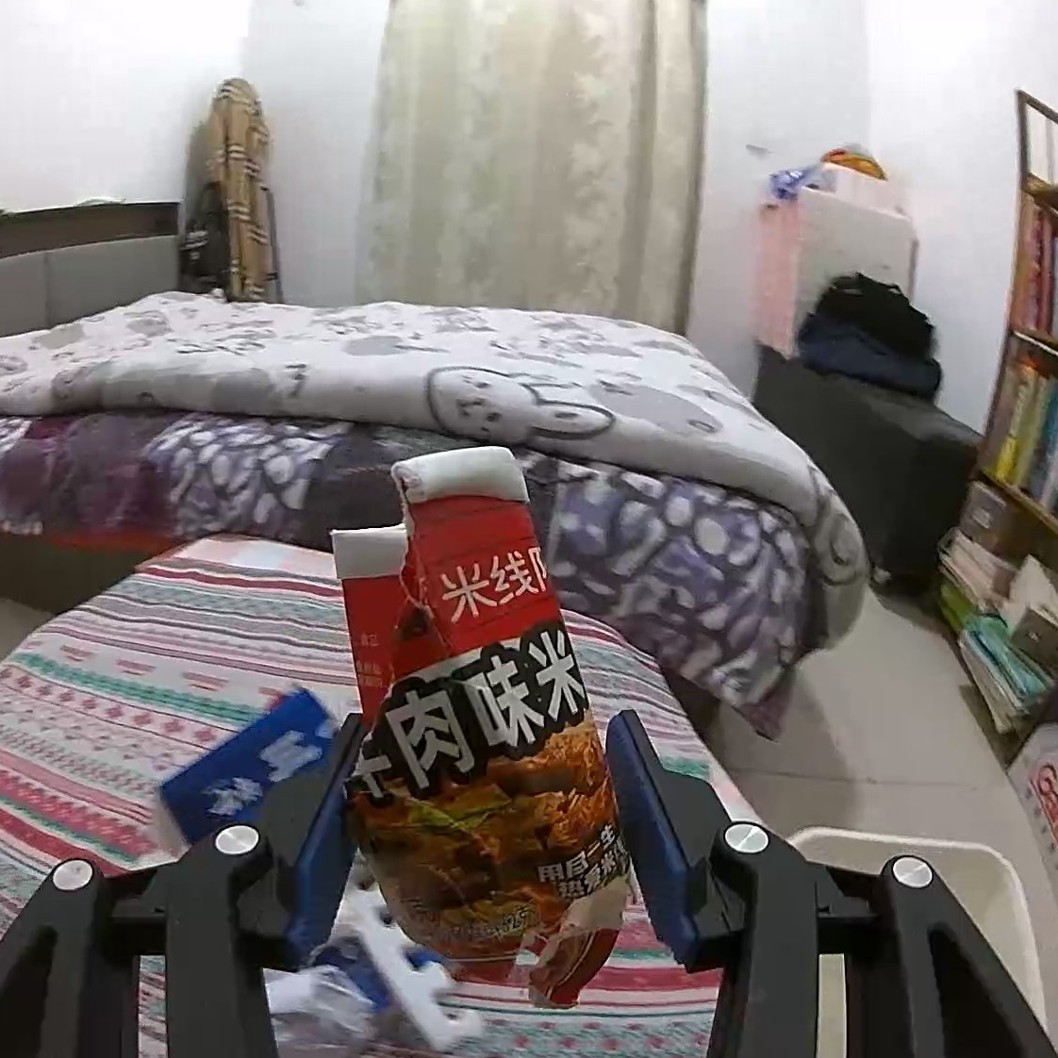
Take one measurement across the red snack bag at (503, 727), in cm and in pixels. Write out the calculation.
Real size ≈ 3.8 cm
Edges: (358, 765), (588, 706)
Apparent size = √((588 − 358)² + (765 − 706)²) = 237 px
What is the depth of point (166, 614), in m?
0.472
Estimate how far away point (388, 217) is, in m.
2.255
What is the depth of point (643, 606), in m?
0.553
